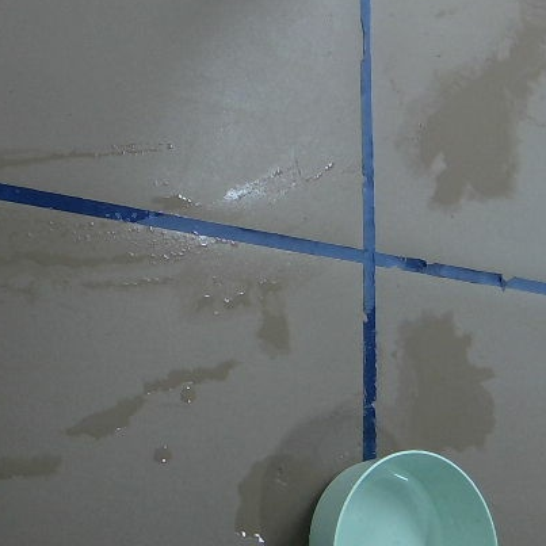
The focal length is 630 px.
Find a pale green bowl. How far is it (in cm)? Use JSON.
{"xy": [407, 497], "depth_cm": 41.4}
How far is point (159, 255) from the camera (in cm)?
39.9
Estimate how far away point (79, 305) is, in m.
0.37
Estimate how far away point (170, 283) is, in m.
0.40
